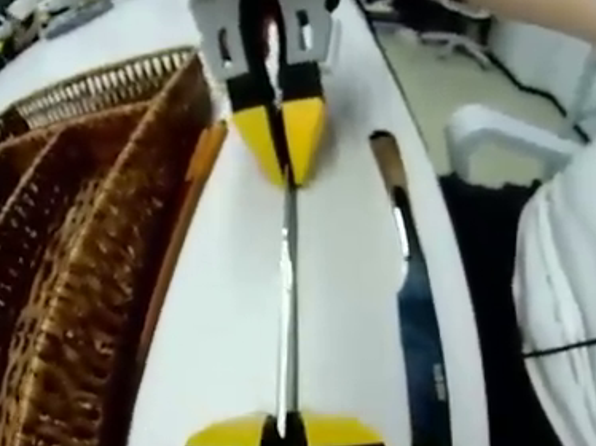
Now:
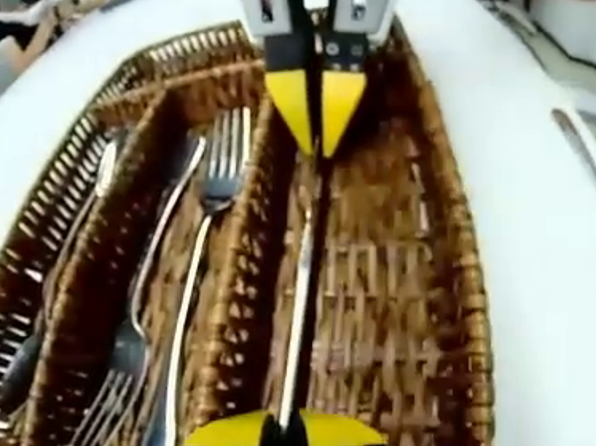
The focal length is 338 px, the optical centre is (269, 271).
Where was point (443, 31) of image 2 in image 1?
hidden
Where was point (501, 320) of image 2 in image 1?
[171, 385]
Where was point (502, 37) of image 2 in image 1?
[366, 58]
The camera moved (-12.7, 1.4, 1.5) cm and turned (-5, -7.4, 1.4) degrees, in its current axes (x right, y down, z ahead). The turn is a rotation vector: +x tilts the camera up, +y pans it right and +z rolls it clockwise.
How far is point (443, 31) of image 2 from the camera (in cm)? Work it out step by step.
Match in image 1: hidden, so can't triangulate
Depth ≈ 25.0 cm
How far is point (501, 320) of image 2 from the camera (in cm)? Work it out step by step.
Match in image 1: (171, 385)
Lens distortion: too large to triangulate
Depth ≈ 12.5 cm
